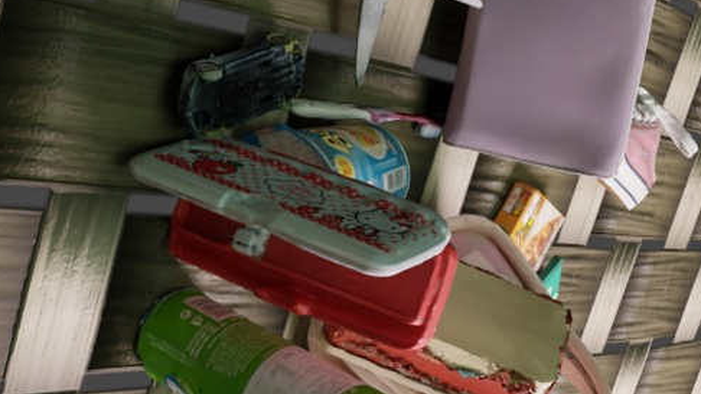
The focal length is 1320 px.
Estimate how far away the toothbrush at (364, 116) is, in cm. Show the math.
Edge pixels: (288, 104), (441, 130)
True span across the line of sight ≈ 11.6 cm
Span in pixels = √((441 − 288)² + (130 − 104)²) = 155 px
Distance from the camera = focal length × true span ÷ span in pixels = 1320 × 11.6 ÷ 155 = 98.8 cm
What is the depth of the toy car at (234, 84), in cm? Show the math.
Edge pixels: (177, 108), (305, 64)
True span across the line of sight ≈ 8.8 cm
Span in pixels = √((305 − 177)² + (108 − 64)²) = 135 px
Distance from the camera = focal length × true span ÷ span in pixels = 1320 × 8.8 ÷ 135 = 86.0 cm
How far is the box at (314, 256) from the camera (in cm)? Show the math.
Edge pixels: (130, 165), (454, 279)
True span across the line of sight ≈ 21.0 cm
Span in pixels = √((454 − 130)² + (279 − 165)²) = 343 px
Distance from the camera = focal length × true span ÷ span in pixels = 1320 × 21.0 ÷ 343 = 80.8 cm
